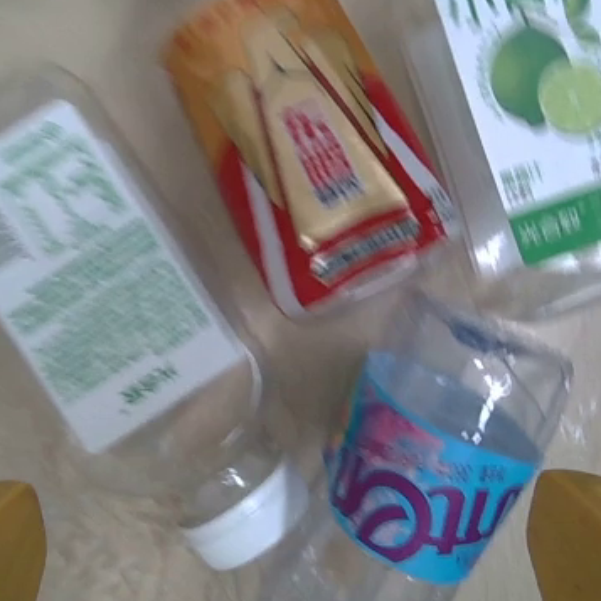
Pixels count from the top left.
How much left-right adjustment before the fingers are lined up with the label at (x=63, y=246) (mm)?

left: 63 mm

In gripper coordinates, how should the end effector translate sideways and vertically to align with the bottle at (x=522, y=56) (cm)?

right: 7.3 cm, then up: 4.2 cm

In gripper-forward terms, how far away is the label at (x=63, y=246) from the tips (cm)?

10.4 cm

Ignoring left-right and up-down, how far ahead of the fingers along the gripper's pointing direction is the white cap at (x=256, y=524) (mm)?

70 mm

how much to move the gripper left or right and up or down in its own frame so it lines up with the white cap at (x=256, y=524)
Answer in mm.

left: 7 mm, then down: 81 mm

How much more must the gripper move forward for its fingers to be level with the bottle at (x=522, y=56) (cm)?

13.6 cm

